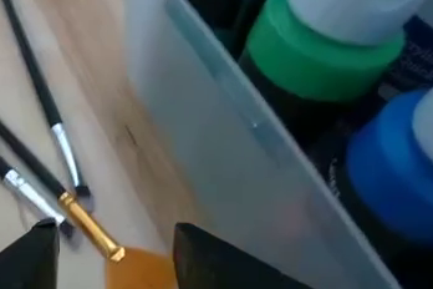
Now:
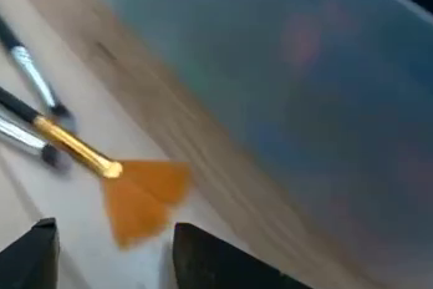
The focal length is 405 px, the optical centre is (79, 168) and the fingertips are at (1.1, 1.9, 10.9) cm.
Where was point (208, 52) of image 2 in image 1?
[216, 168]
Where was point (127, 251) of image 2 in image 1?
out of view
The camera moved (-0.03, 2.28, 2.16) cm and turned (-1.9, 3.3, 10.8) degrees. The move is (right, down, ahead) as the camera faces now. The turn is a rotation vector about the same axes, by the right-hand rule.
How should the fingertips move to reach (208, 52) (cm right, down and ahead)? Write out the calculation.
Match in image 1: (216, 168)
Lens distortion: small
Without the rotation = (216, 168) rotated by (1.9, -3.3, -10.8) degrees = (187, 132)
Shift in y = 132 - 52 = 80 px
Pixels from centre = 132 - 168 = -36 px
Depth = (focal length * move down - pixels from centre * move ahead) / shift = (405 * 2.28 - (-36) * 2.16) / 80 = (923.4 - (-77.76)) / 80 = 1001.16 / 80 = 12.5 cm
Right of the camera = (x - centre x) * depth / focal length = (208 - 79) * 12.5 / 405 = 4.0 cm
Down from the camera = (y - centre y) * depth / focal length = (52 - 168) * 12.5 / 405 = -3.6 cm
Offset = (right, down, depth) - fingertips = (4.0, -3.6, 12.5) - (1.1, 1.9, 10.9) = (2.9, -5.5, 1.6) cm
Between the fingers? no
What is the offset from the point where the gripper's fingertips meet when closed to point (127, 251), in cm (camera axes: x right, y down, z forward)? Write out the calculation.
Match in image 1: out of view, so can't triangulate
Depth by eye: about 11.5 cm
Right of the camera = (x - centre x) * depth / focal length = (127 - 79) * 11.5 / 405 = 1.4 cm
Down from the camera = (y - centre y) * depth / focal length = (251 - 168) * 11.5 / 405 = 2.4 cm
Offset = (right, down, depth) - fingertips = (1.4, 2.4, 11.5) - (1.1, 1.9, 10.9) = (0.3, 0.5, 0.6) cm
Between the fingers? yes
